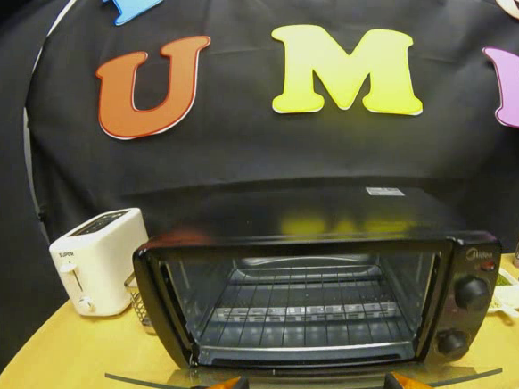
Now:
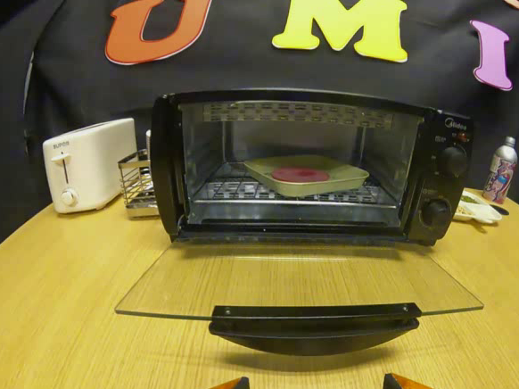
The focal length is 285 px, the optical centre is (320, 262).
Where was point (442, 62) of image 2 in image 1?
[461, 108]
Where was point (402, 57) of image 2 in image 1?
[417, 108]
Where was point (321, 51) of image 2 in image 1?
[327, 112]
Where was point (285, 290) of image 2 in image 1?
out of view
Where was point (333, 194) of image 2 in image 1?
[345, 317]
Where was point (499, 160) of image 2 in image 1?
out of view
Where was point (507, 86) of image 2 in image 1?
out of view
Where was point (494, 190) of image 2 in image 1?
out of view
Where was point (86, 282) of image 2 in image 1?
out of view
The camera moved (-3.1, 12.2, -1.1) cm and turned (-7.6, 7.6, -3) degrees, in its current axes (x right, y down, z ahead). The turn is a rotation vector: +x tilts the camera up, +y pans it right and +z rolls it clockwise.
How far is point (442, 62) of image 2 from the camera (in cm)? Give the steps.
In image 1: (461, 108)
Lens distortion: too large to triangulate
Depth by eye ≈ 49.5 cm
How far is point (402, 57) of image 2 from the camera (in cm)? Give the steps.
In image 1: (417, 108)
Lens distortion: too large to triangulate
Depth by eye ≈ 48.7 cm
